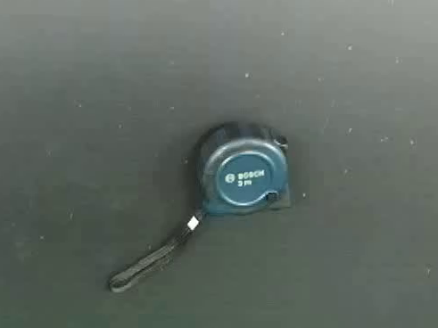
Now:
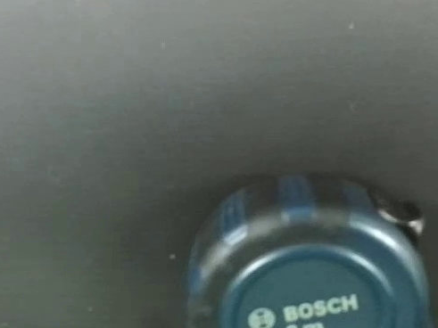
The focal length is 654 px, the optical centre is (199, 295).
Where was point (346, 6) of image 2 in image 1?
[46, 25]
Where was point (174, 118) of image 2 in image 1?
out of view
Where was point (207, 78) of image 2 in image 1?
out of view
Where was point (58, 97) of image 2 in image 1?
out of view
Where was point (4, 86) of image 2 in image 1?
out of view
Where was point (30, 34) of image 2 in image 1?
out of view
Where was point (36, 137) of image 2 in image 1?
out of view
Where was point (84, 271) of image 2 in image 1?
out of view
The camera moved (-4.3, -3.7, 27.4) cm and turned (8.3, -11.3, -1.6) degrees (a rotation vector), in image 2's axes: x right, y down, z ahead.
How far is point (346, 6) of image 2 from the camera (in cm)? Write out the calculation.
Match in image 1: (46, 25)
Lens distortion: small
Corrected for the turn = (46, 25) rotated by (-8.3, 11.3, 1.6) degrees = (188, 133)
Parallax in x = 188 - 346 = -158 px
Pixels from centre = 188 - 199 = -11 px
Depth = (focal length · move right - pixels from centre · move ahead) / parallax = (654 · (-4.3) - (-11) · 27.4) / (-158) = (-2812.2 - (-301.4)) / (-158) = -2510.8 / (-158) = 15.9 cm
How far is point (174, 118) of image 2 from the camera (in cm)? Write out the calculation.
Match in image 1: out of view, so can't triangulate
Depth by eye ≈ 17.4 cm
